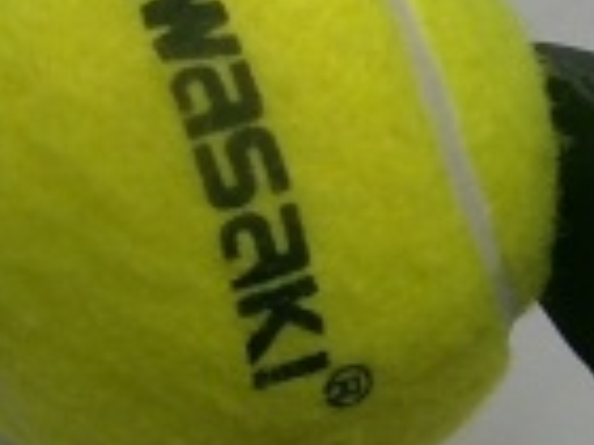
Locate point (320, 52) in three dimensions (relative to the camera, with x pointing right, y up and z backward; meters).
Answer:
(0.001, 0.011, -0.062)

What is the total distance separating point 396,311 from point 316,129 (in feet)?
0.046

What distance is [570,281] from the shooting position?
9.9 cm

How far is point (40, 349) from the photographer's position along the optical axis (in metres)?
0.063

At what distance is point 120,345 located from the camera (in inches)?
2.40

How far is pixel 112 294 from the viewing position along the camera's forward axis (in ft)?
0.197

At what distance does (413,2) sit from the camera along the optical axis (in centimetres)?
6.7

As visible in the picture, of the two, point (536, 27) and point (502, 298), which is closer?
point (502, 298)

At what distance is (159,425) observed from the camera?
0.064 metres

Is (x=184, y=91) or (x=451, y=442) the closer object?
(x=184, y=91)

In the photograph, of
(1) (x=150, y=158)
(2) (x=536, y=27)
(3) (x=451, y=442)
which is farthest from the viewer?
(2) (x=536, y=27)

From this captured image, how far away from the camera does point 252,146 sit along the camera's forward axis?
2.33 inches

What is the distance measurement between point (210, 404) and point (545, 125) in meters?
0.038

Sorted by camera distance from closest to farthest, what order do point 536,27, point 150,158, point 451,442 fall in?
point 150,158 < point 451,442 < point 536,27

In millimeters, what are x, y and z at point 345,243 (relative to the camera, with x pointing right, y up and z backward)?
(3, -1, -62)

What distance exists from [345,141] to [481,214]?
0.044 ft

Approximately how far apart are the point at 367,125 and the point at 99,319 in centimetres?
2.2

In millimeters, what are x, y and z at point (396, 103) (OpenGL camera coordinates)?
(6, 8, -63)

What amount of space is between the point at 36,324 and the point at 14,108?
0.049ft

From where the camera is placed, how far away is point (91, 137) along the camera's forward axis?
58 mm

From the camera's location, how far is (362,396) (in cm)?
6.6

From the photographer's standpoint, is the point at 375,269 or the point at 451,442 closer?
the point at 375,269
